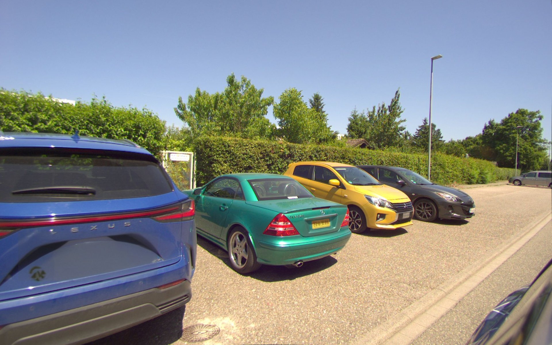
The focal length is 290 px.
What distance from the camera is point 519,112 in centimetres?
6202

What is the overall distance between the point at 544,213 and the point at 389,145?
37.4ft

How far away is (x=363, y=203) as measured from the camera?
6.20 meters

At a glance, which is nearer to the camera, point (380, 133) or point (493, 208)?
point (493, 208)

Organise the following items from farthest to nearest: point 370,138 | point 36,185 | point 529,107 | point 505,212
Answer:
point 529,107, point 370,138, point 505,212, point 36,185

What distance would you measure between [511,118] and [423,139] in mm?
19138

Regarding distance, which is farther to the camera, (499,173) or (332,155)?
(499,173)

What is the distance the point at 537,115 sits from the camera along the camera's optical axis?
60385 millimetres

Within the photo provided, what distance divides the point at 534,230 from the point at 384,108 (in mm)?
15852

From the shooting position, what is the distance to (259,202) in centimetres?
393

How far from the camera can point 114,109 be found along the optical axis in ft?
25.2

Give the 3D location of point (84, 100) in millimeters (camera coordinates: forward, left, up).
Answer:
(7164, 4705, 1653)

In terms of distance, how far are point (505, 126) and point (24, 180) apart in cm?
7864

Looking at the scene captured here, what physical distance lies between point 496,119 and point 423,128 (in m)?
17.8

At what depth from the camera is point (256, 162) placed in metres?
10.5

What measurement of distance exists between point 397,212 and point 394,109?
17.5m

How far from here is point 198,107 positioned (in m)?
11.4

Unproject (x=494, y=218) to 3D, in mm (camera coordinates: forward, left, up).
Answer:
(8844, -6885, -1470)

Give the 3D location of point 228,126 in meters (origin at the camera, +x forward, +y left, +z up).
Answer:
(12.69, 1.94, 1.82)

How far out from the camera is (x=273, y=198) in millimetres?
4093

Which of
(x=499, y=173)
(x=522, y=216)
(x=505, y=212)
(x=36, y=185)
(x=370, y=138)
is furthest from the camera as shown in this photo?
(x=499, y=173)

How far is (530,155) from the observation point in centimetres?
6078

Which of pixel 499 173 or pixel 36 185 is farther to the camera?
pixel 499 173
